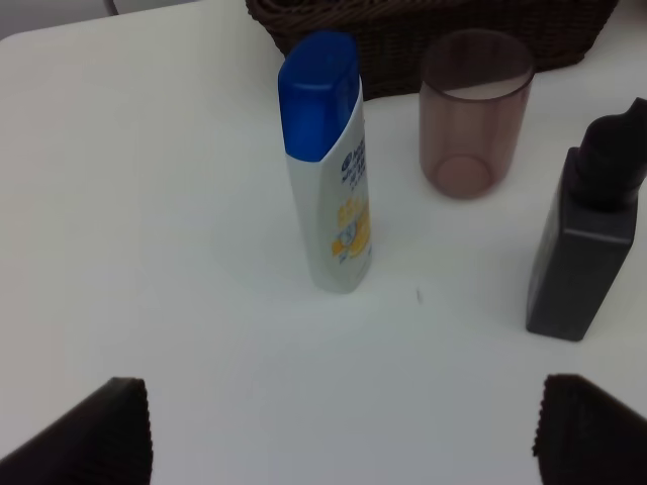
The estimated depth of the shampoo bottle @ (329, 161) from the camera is 31.9 cm.
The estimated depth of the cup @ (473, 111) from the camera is 37.6 cm.
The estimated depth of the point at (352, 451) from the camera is 36.2 cm.
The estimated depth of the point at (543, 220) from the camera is 44.4 cm.
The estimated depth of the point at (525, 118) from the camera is 50.2 cm.
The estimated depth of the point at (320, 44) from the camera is 30.9 cm.
